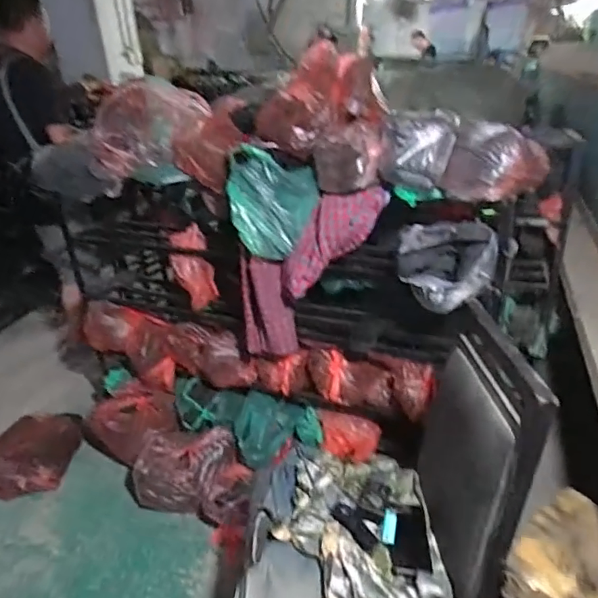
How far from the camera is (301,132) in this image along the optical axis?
4.165ft

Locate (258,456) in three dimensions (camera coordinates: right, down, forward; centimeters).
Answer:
(-13.9, 54.7, 172.1)

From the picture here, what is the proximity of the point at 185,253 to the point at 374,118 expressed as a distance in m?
0.770

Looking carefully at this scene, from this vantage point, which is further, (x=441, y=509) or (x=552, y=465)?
(x=552, y=465)

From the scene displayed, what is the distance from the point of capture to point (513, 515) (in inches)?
32.37

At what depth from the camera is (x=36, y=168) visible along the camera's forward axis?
177.3 cm

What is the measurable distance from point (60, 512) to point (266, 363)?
87.8cm

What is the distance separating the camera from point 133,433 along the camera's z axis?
1904 mm

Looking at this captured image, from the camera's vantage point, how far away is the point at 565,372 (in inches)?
70.23

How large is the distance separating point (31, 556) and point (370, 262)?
57.83 inches

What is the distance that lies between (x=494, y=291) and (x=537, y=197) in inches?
29.87

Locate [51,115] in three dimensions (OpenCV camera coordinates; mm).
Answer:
(-1116, -830, 2254)

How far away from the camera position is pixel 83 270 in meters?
2.181

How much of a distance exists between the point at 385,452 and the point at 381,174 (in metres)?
0.946

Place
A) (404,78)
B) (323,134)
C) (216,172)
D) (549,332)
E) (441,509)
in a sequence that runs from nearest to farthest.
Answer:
(441,509)
(323,134)
(216,172)
(549,332)
(404,78)

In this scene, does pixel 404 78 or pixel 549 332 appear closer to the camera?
pixel 549 332

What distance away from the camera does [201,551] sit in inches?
63.19

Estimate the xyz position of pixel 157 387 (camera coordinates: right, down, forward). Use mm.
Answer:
(-541, 341, 1912)

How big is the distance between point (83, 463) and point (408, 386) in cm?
126.6

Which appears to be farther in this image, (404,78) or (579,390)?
(404,78)

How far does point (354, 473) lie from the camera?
3.886ft

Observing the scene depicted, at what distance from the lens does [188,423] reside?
6.176ft

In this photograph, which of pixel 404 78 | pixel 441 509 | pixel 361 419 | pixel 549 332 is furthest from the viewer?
pixel 404 78
